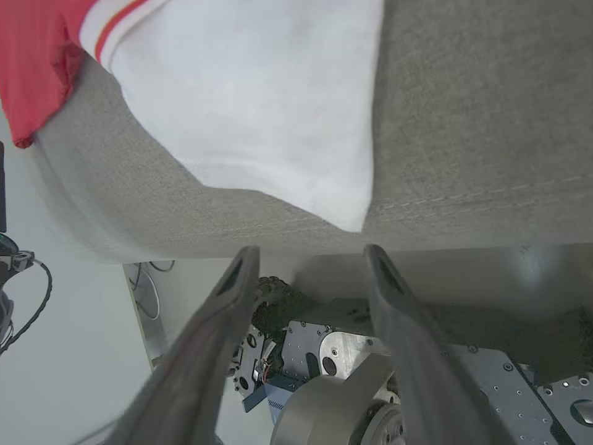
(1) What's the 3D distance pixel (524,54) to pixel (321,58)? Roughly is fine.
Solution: Roughly 2 inches
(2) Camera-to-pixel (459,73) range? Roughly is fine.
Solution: Roughly 3 inches
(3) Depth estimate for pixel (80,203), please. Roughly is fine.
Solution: Roughly 11 inches
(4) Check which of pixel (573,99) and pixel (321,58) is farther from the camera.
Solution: Pixel (321,58)
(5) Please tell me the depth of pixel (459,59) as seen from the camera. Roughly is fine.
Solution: Roughly 3 inches
